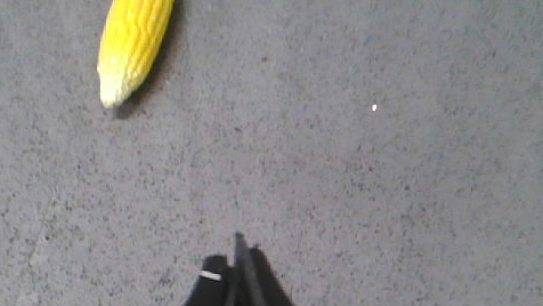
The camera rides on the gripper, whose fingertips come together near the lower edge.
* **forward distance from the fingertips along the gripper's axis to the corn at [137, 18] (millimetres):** 360
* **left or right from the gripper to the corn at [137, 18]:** left
